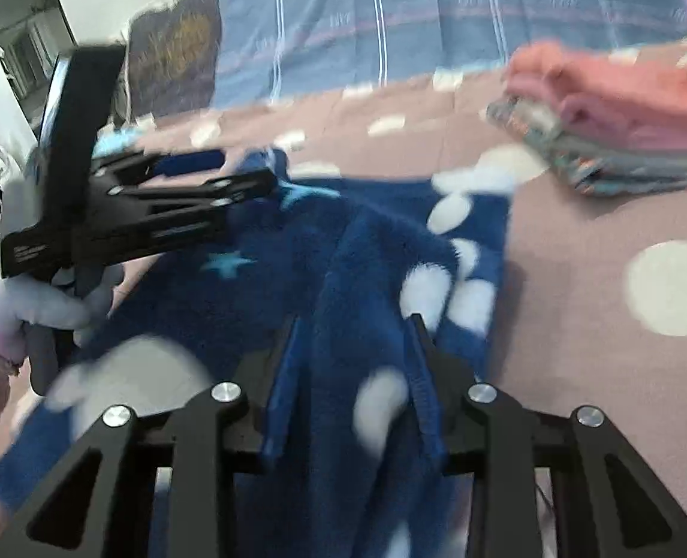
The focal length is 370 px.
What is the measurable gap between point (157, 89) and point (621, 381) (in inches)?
57.13

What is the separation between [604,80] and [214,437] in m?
0.31

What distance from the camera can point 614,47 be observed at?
0.57 metres

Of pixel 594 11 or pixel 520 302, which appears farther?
pixel 594 11

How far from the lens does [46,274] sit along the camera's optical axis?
0.469 ft

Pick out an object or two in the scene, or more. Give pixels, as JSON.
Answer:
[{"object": "navy fleece garment", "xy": [380, 281]}]

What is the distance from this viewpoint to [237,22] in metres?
0.94

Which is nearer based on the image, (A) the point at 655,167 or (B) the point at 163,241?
(B) the point at 163,241

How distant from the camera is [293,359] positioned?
0.10 metres

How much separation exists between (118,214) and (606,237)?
28.2 cm

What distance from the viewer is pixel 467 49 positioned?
2.315 feet

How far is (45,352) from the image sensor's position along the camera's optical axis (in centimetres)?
16.4

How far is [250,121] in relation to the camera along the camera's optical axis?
74.1 centimetres

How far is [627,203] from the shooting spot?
0.20 m

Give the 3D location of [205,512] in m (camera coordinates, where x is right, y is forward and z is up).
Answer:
(-0.022, 0.049, -0.039)

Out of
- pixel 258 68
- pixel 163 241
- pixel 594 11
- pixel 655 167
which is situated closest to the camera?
pixel 163 241

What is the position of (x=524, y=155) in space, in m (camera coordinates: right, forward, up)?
(0.163, 0.290, 0.107)

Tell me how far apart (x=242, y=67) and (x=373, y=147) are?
808 millimetres
